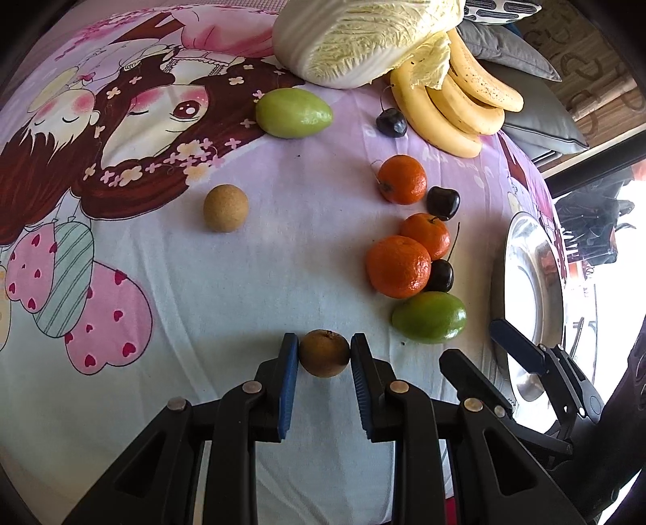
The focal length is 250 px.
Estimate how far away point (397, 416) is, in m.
0.066
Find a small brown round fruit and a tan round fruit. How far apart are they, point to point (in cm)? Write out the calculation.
Small brown round fruit: at (324, 353), depth ≈ 9.5 cm
Tan round fruit: at (224, 208), depth ≈ 8.6 cm
Difference across the image ≈ 6.7 cm
Depth difference = 9.5 - 8.6 = 0.9 cm
Distance = √(difference across the image² + depth difference²) = √(6.7² + 0.9²) = 6.8 cm
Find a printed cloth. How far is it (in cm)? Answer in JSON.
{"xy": [141, 282], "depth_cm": 8.2}
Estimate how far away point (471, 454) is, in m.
0.045
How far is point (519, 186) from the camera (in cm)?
22.8
